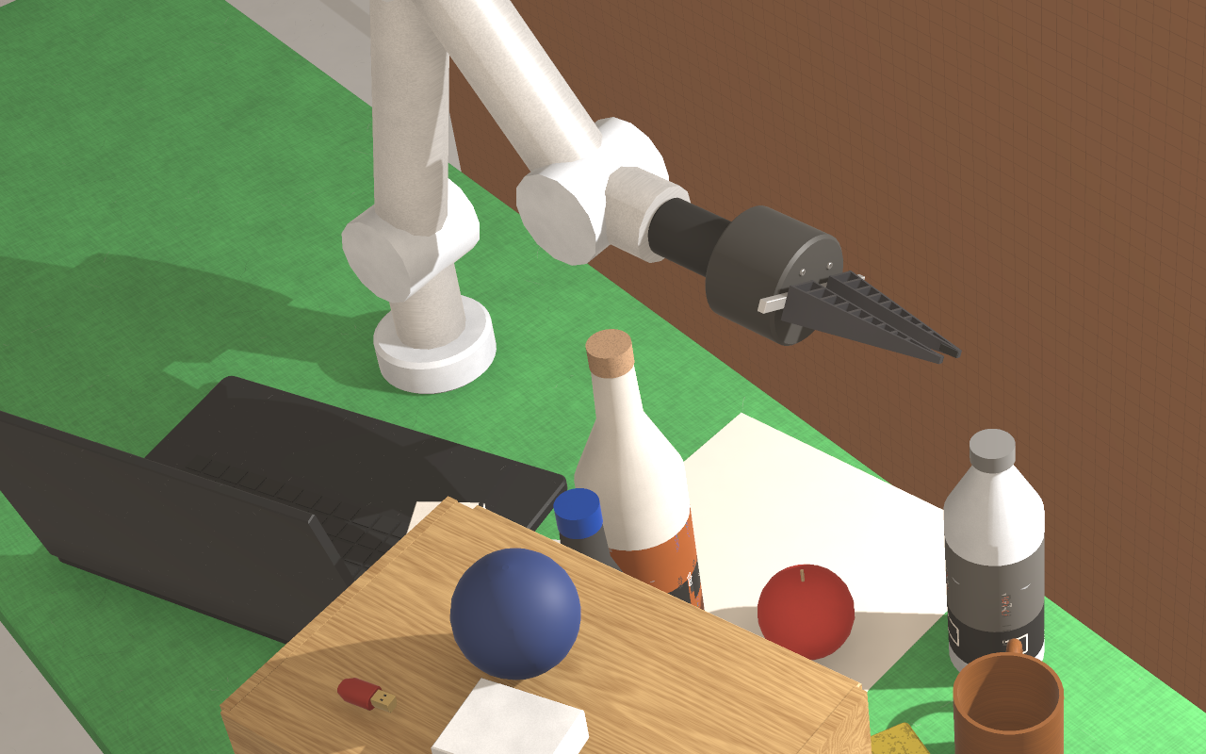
Report the point-to-point distance between the ball near (515, 614) and the bottle near (994, 555). Tell me briefly. Answer: Measured in 3D, the distance from the ball near (515, 614) to the bottle near (994, 555) is 0.43 m.
Where along the depth axis is the ball near (515, 614), counting from the camera? Tell me briefly. Answer: The distance between the lens and the ball near (515, 614) is 1.22 m.
depth of the plug near (366, 695)
Tell me briefly. Answer: Relative to the camera, the plug near (366, 695) sits at a depth of 1.25 m.
Give me the range from the camera to the bottle near (994, 555). Tell me briefly. Answer: From the viewpoint of this photo, the bottle near (994, 555) is 1.52 m away.
Compared with the spot at (117, 42), is the mug near (1008, 705) closer to the camera? Reply YES or NO. Answer: YES
Would you say the spot at (301, 205) is behind the spot at (478, 54), depth-wise, from the camera's view? Reply YES or NO. Answer: YES
